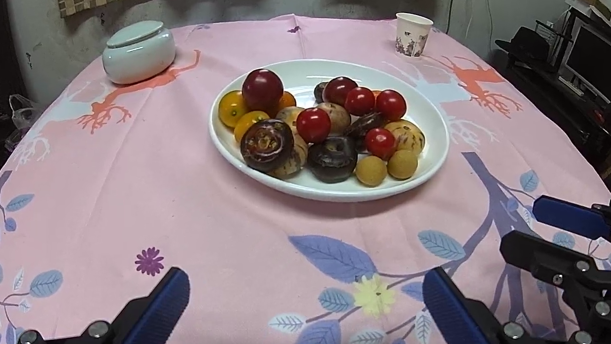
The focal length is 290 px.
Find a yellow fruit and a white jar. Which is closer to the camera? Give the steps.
Yellow fruit: at (402, 165), depth ≈ 24.7 cm
White jar: at (139, 50), depth ≈ 37.2 cm
Comparison: 24.7 < 37.2
Closer: yellow fruit
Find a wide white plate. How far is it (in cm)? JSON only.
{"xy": [301, 75], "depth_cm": 37.2}
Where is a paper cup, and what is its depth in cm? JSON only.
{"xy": [413, 29], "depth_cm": 44.2}
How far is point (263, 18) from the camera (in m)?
0.984
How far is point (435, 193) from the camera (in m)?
0.262
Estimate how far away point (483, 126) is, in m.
0.346
